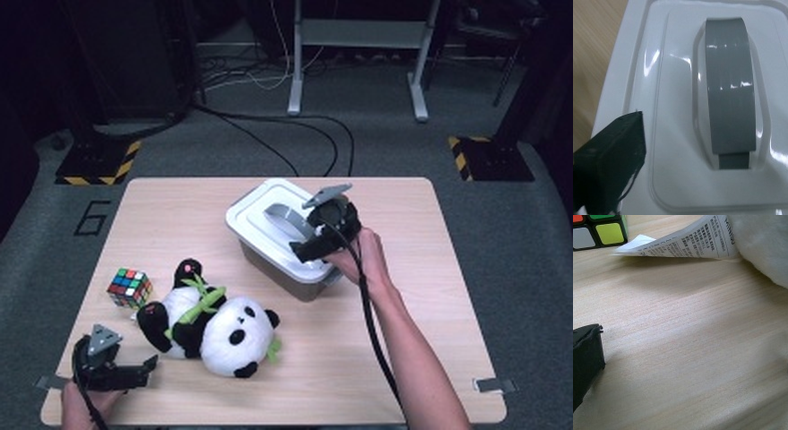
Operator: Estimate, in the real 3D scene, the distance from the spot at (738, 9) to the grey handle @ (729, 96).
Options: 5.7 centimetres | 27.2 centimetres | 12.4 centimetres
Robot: 12.4 centimetres
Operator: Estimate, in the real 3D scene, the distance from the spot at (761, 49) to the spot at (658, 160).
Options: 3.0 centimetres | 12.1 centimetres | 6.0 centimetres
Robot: 12.1 centimetres
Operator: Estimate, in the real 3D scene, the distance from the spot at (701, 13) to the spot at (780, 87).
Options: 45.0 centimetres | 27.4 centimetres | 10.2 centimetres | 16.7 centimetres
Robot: 10.2 centimetres
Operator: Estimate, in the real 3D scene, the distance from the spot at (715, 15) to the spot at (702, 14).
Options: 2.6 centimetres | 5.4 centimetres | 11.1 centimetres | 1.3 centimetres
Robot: 1.3 centimetres
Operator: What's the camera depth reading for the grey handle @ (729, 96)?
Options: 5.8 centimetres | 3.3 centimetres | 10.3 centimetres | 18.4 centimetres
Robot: 10.3 centimetres
